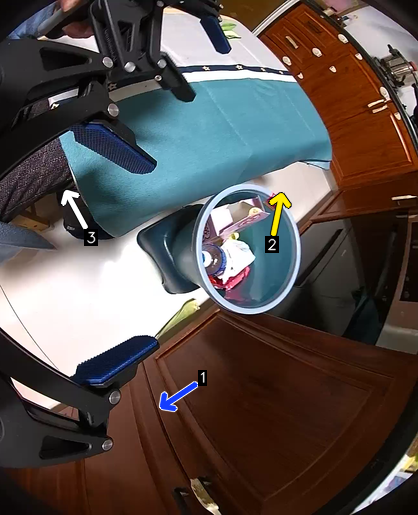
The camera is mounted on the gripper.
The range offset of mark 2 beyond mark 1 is 61.8 cm.
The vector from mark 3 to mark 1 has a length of 51.2 cm.
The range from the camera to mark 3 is 30.7 cm.
